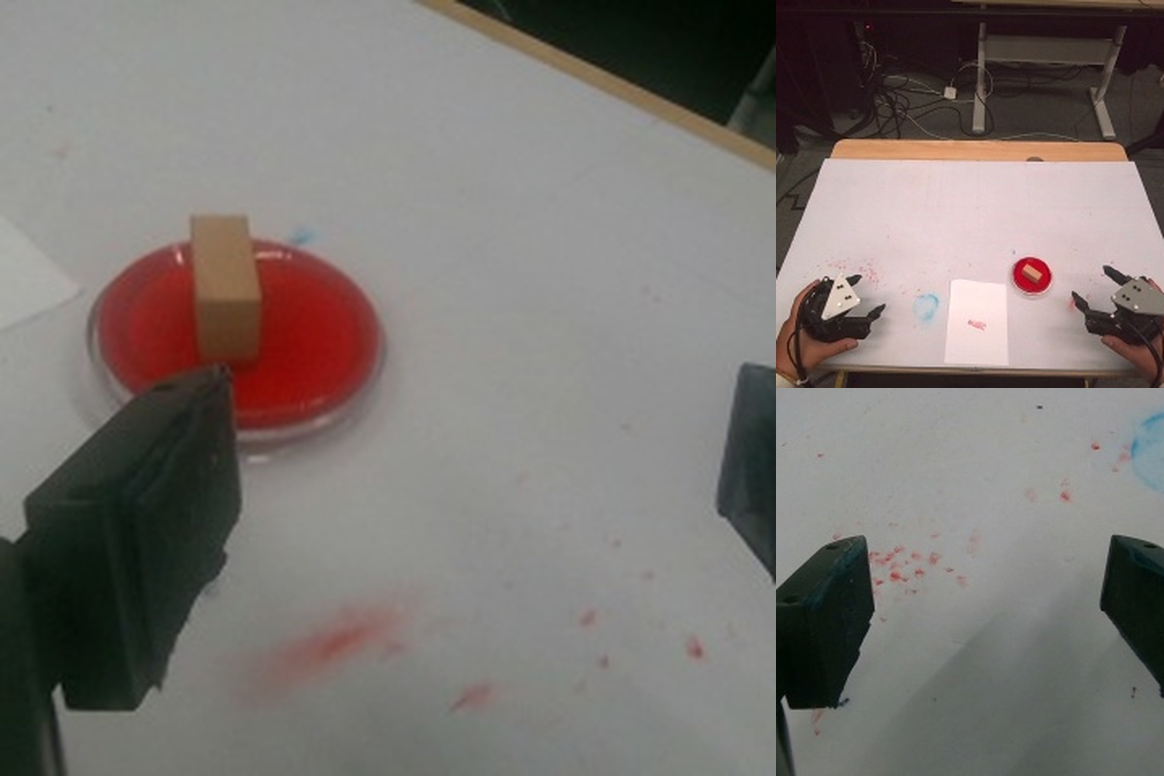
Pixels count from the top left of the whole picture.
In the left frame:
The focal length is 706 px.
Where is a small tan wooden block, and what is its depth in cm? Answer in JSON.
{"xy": [224, 285], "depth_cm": 16.8}
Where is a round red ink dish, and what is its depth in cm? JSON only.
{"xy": [309, 337], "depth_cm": 19.9}
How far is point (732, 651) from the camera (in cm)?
17.4
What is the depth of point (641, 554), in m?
0.189
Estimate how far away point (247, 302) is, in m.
0.167
